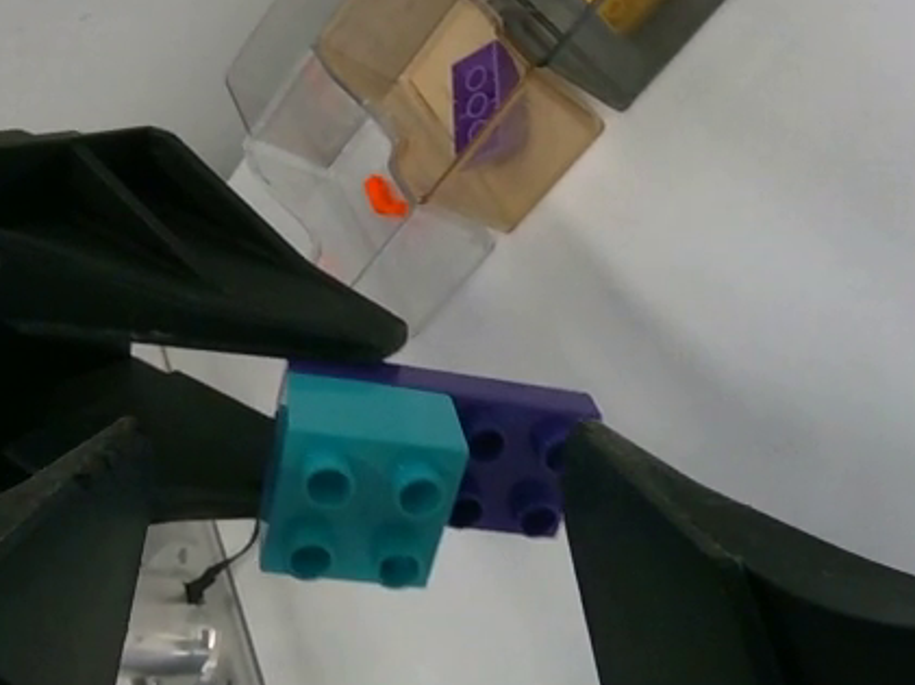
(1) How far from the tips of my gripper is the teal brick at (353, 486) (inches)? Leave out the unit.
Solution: 0.3
